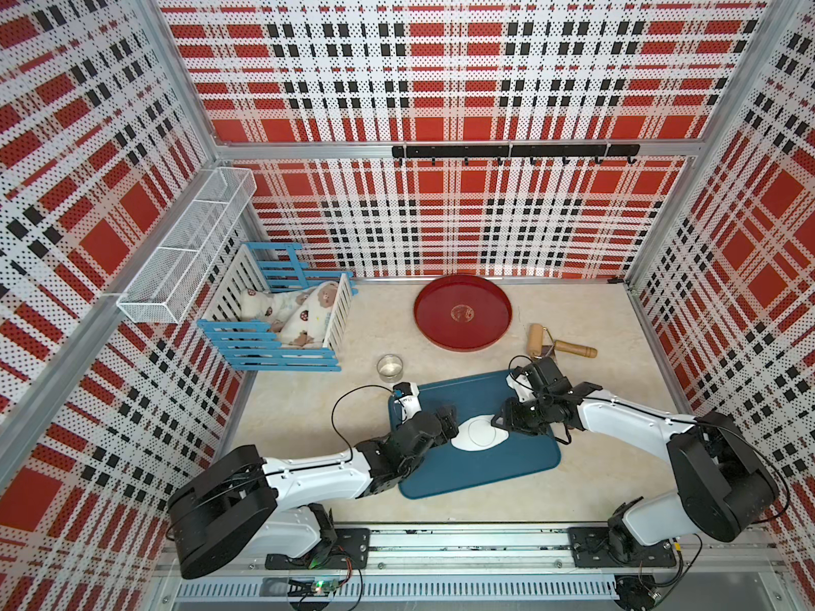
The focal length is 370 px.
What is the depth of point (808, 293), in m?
0.680
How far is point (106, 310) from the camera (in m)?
0.606
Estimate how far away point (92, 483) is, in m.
0.607
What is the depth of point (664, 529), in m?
0.563
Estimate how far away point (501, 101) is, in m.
0.845
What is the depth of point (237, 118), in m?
0.871
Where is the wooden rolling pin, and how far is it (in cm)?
(541, 344), 105.2 cm
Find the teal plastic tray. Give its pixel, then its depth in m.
(393, 403), 0.947 m
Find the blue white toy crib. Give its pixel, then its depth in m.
(262, 311), 1.059 m
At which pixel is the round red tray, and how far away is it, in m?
(468, 313), 1.143 m
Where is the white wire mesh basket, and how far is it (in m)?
(165, 285), 0.705 m
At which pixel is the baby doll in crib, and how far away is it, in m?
(299, 317), 1.055 m
